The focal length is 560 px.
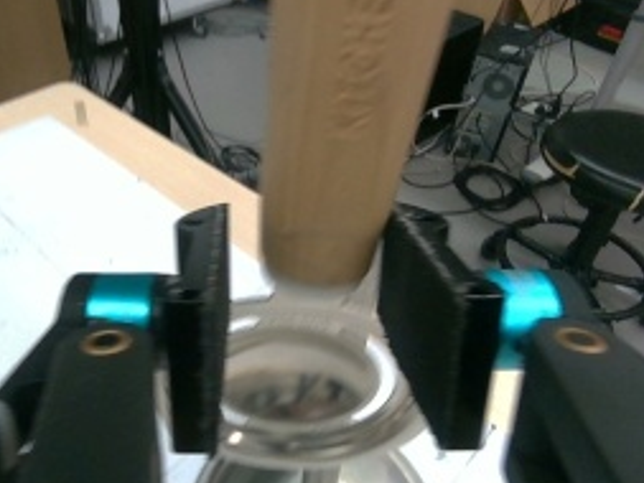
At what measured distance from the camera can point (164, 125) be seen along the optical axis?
5.074 feet

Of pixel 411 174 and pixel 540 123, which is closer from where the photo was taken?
pixel 411 174

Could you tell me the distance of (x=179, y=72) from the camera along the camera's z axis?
7.114 ft

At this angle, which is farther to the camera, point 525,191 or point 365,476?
point 525,191

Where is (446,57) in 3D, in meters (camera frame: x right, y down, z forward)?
(0.357, -0.540, 1.663)

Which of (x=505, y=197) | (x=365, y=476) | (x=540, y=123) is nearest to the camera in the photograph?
(x=365, y=476)

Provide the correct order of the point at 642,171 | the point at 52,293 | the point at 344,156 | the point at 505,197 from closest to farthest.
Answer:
the point at 344,156, the point at 52,293, the point at 642,171, the point at 505,197

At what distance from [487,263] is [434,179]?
0.38 m

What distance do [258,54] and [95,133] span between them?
182.8cm

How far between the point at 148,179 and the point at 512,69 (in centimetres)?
130.1

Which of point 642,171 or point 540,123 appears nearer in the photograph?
point 642,171

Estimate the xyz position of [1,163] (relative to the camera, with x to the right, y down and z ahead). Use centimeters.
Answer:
(-35.1, -8.5, 56.3)

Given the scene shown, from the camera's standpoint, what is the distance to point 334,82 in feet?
0.29

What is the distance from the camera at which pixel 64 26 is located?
6.434ft

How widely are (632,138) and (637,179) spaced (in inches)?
5.76

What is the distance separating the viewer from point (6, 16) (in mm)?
1711

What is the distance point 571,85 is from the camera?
2184 mm

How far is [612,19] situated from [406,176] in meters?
1.37

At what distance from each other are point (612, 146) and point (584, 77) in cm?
133.7

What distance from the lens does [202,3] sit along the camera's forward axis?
2.46 m

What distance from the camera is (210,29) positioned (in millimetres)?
2524

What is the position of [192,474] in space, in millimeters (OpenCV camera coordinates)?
(-82, 147, 342)

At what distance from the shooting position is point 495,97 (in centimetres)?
166.0
